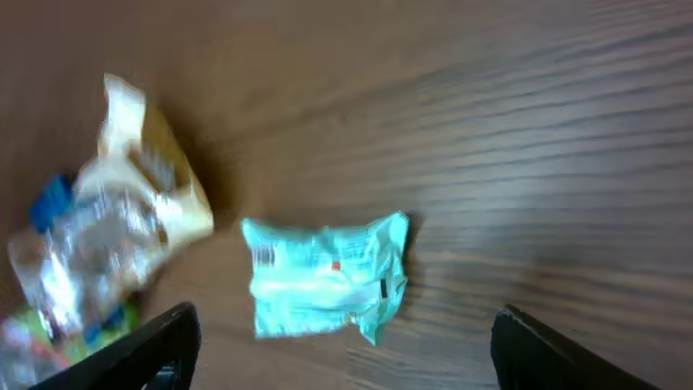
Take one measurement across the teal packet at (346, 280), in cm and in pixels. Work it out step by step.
Real span ≈ 10.5 cm
Edge pixels: (250, 284), (405, 278)
Span in the image = √((405 - 250)² + (284 - 278)²) = 155 px
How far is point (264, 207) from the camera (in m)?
0.28
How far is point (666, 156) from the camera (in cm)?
17.3
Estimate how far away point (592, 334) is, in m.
0.18
